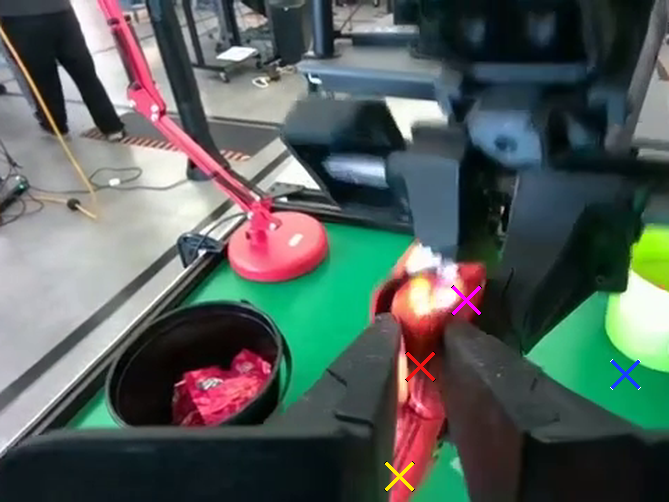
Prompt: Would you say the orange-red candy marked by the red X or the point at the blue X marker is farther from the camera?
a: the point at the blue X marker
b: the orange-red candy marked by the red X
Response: a

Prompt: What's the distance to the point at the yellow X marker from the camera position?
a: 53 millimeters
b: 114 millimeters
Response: b

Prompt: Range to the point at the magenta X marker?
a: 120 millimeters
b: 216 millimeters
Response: a

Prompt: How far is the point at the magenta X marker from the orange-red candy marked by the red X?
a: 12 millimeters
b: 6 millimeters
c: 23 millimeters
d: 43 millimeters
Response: c

